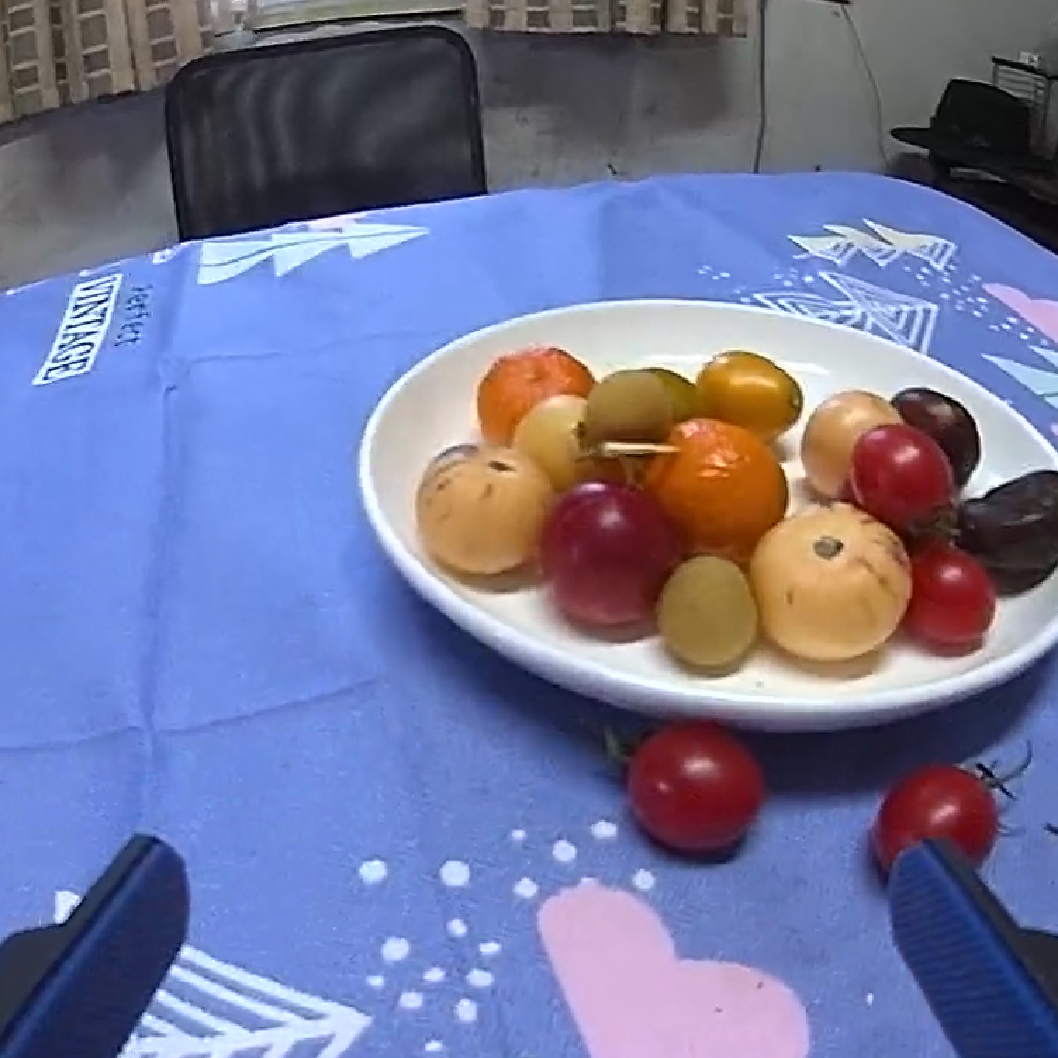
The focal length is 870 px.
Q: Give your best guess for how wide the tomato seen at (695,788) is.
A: 3.2 centimeters
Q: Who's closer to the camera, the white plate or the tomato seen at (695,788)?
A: the tomato
